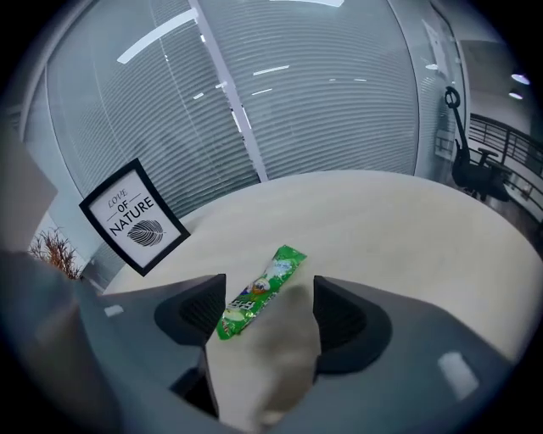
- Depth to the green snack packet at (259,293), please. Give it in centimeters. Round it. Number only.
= 10
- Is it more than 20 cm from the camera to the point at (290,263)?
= No
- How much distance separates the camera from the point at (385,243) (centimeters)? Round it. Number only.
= 11
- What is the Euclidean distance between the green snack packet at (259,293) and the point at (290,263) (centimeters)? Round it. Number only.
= 4
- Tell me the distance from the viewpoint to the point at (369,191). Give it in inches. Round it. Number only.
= 8
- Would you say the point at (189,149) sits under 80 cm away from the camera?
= Yes
